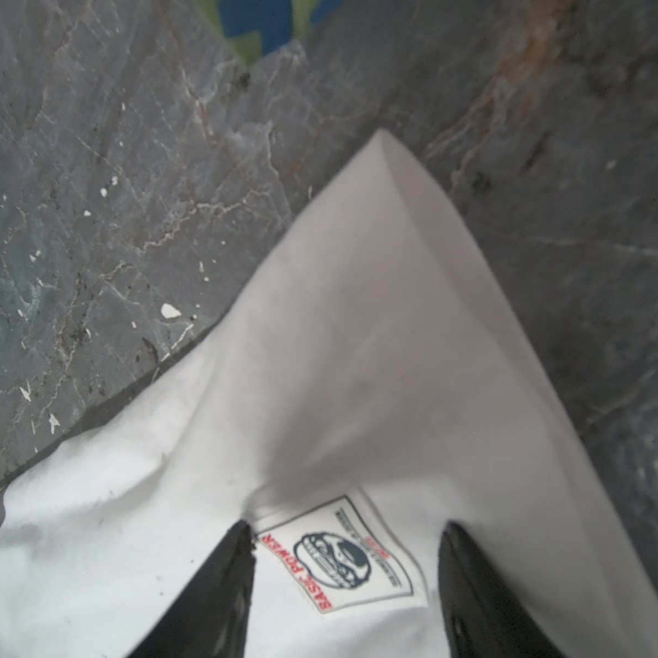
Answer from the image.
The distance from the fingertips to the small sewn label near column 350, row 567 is 1.6 centimetres.
